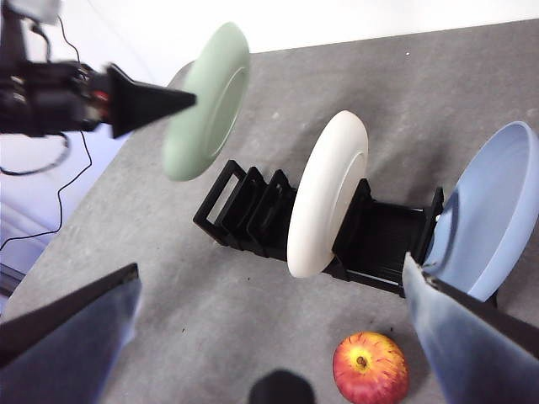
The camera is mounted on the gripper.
The left/right displacement of the red apple at pixel <369, 369> relative to the tool tip is 13 millimetres to the right.
